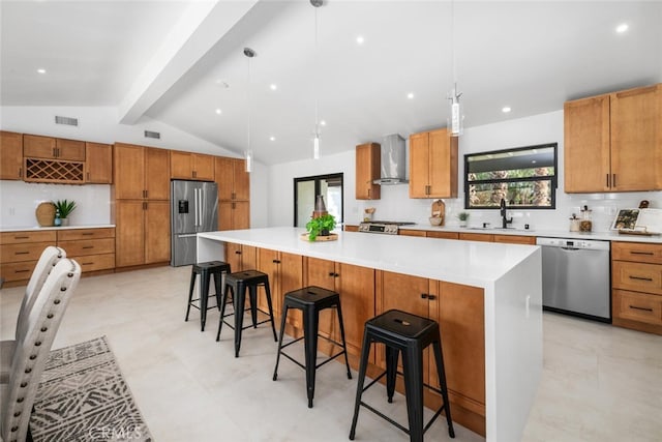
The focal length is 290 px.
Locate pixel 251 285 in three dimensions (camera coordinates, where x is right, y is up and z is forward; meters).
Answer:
(-0.68, -0.55, 2.52)

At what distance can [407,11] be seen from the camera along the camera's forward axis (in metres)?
2.67

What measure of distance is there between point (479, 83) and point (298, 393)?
3721mm

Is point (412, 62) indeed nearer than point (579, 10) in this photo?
No

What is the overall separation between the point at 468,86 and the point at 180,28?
3259 mm

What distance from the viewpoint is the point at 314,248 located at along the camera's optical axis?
218 centimetres

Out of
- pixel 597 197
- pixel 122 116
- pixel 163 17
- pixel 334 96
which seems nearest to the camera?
pixel 163 17

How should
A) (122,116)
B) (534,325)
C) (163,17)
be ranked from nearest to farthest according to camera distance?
(534,325) → (163,17) → (122,116)

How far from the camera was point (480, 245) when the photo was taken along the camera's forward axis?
2.18m

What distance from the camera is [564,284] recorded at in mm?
3203

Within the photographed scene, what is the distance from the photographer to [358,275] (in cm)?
210

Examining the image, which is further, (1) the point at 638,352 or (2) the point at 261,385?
(1) the point at 638,352

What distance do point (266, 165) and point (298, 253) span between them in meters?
6.45

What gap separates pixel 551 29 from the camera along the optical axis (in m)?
2.60

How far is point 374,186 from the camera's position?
18.1 ft

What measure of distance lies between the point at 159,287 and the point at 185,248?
1674 millimetres

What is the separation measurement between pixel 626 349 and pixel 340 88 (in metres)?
4.14

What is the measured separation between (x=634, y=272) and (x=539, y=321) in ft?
5.61

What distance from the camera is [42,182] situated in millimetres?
4906

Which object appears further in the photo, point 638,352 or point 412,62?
point 412,62

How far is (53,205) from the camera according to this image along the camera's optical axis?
4.97m

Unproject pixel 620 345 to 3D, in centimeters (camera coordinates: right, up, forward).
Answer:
(253, -109, 257)

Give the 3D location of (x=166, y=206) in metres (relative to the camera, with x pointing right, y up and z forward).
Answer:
(-3.38, 0.30, 6.00)
